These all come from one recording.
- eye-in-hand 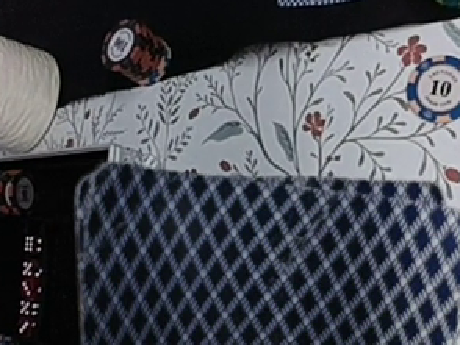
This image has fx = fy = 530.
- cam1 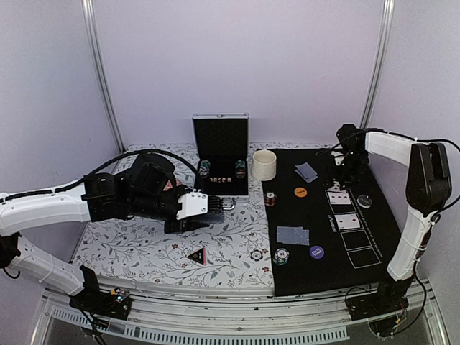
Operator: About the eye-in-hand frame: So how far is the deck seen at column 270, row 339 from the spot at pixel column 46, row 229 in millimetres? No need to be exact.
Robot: around 393 mm
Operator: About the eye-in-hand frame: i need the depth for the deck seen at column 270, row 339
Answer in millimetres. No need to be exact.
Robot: around 54 mm
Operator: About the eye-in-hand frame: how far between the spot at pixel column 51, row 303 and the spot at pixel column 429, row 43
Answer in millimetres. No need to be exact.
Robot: around 335 mm
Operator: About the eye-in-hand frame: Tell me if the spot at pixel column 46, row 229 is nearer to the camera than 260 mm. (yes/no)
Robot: no
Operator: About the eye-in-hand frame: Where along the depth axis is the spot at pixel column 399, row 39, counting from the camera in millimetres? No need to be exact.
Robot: around 298 mm
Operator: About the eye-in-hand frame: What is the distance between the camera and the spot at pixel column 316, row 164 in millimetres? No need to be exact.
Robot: around 314 mm
